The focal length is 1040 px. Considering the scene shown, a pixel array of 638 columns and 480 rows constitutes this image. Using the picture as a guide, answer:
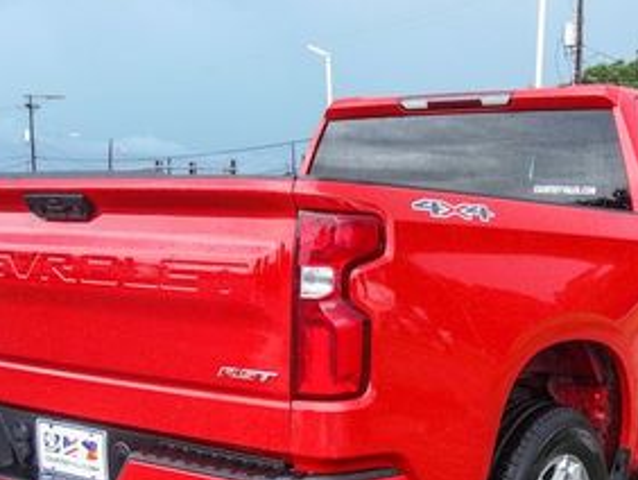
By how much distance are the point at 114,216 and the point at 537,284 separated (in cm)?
122

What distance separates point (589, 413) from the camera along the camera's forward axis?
366cm

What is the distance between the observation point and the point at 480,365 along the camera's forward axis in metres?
2.81

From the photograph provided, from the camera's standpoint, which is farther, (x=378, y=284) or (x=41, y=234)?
(x=41, y=234)

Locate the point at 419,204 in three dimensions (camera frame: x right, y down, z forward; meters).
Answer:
(0.26, -0.09, 2.68)

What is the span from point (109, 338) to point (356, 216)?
844 millimetres

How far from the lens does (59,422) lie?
3046mm

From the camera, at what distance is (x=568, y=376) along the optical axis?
361cm

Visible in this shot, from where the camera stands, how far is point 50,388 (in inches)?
122

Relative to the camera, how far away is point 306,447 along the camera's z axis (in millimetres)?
2497

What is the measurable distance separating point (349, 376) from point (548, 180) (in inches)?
75.1

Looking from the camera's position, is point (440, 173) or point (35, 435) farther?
point (440, 173)

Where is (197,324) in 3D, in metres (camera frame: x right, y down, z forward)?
(-0.31, 0.22, 2.71)

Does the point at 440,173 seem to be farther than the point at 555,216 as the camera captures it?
Yes

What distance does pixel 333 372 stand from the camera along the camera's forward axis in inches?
98.7

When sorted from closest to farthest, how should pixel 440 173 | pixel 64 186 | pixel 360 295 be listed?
pixel 360 295, pixel 64 186, pixel 440 173

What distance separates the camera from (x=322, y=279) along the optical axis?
252 cm

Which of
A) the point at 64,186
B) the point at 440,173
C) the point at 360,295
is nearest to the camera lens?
the point at 360,295

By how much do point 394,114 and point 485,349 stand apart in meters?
1.91

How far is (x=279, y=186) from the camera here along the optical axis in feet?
8.36

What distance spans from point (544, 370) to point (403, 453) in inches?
39.5

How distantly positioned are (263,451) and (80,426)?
67 cm

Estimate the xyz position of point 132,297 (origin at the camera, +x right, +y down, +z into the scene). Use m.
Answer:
(-0.50, 0.16, 2.85)
